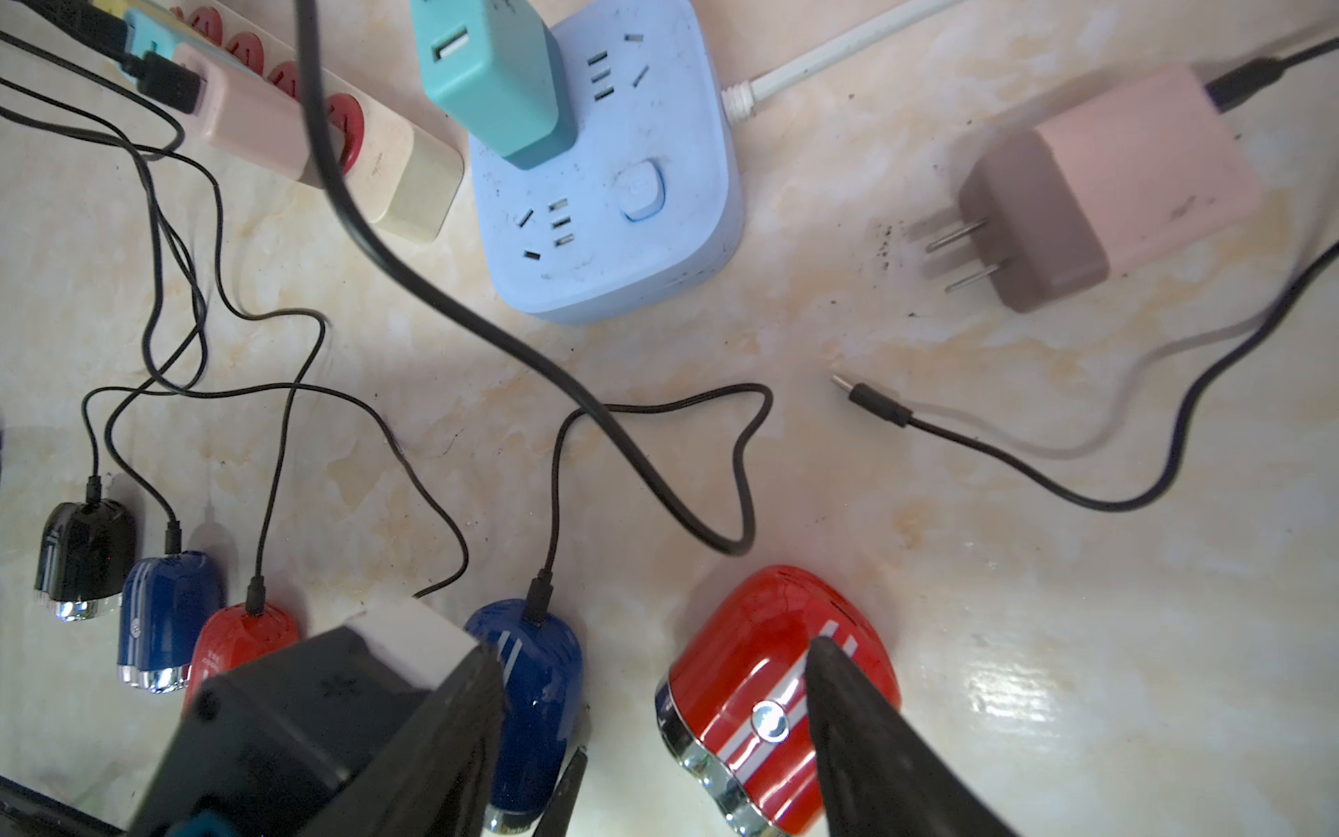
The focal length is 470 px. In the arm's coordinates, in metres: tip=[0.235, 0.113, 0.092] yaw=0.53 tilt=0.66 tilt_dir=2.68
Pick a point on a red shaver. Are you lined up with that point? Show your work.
Red shaver: at (752, 688)
Going straight down, the gripper lands at: (745, 569)
Gap right in the image ≈ 0.009 m
Gap up in the image ≈ -0.025 m
Image right, in the arm's axes = (cos(yaw), sin(yaw)) = (cos(0.53), sin(0.53)) = (0.863, 0.506)
Image up, in the arm's axes = (-sin(yaw), cos(yaw)) = (-0.506, 0.863)
Move = gap right * image right + gap up * image up = 0.009 * (0.863, 0.506) + (-0.025) * (-0.506, 0.863) = (0.020, -0.017) m
New position = tip + move = (0.235, 0.113) + (0.020, -0.017) = (0.255, 0.096) m
Length of the move = sqrt(0.020^2 + (-0.017)^2) = 0.026 m
Lined up (within 0.02 m)? 0.026 >= 0.02, so no
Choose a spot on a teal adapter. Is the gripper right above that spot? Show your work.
Teal adapter: at (500, 72)
Going straight down, the gripper lands at: (745, 569)
Gap right in the image ≈ -0.051 m
Gap up in the image ≈ 0.139 m
Image right, in the arm's axes = (cos(yaw), sin(yaw)) = (cos(0.53), sin(0.53)) = (0.863, 0.506)
Image up, in the arm's axes = (-sin(yaw), cos(yaw)) = (-0.506, 0.863)
Move = gap right * image right + gap up * image up = -0.051 * (0.863, 0.506) + 0.139 * (-0.506, 0.863) = (-0.114, 0.094) m
New position = tip + move = (0.235, 0.113) + (-0.114, 0.094) = (0.121, 0.207) m
Length of the move = sqrt((-0.114)^2 + 0.094^2) = 0.148 m
Lined up (within 0.02 m)? 0.148 >= 0.02, so no
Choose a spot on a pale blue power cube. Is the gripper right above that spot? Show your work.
Pale blue power cube: at (616, 180)
Going straight down, the gripper lands at: (745, 569)
Gap right in the image ≈ -0.034 m
Gap up in the image ≈ 0.124 m
Image right, in the arm's axes = (cos(yaw), sin(yaw)) = (cos(0.53), sin(0.53)) = (0.863, 0.506)
Image up, in the arm's axes = (-sin(yaw), cos(yaw)) = (-0.506, 0.863)
Move = gap right * image right + gap up * image up = -0.034 * (0.863, 0.506) + 0.124 * (-0.506, 0.863) = (-0.092, 0.090) m
New position = tip + move = (0.235, 0.113) + (-0.092, 0.090) = (0.143, 0.203) m
Length of the move = sqrt((-0.092)^2 + 0.090^2) = 0.129 m
Lined up (within 0.02 m)? 0.129 >= 0.02, so no
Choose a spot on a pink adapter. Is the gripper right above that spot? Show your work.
Pink adapter: at (1115, 174)
Going straight down, the gripper lands at: (745, 569)
Gap right in the image ≈ 0.098 m
Gap up in the image ≈ 0.104 m
Image right, in the arm's axes = (cos(yaw), sin(yaw)) = (cos(0.53), sin(0.53)) = (0.863, 0.506)
Image up, in the arm's axes = (-sin(yaw), cos(yaw)) = (-0.506, 0.863)
Move = gap right * image right + gap up * image up = 0.098 * (0.863, 0.506) + 0.104 * (-0.506, 0.863) = (0.032, 0.139) m
New position = tip + move = (0.235, 0.113) + (0.032, 0.139) = (0.267, 0.252) m
Length of the move = sqrt(0.032^2 + 0.139^2) = 0.143 m
Lined up (within 0.02 m)? 0.143 >= 0.02, so no
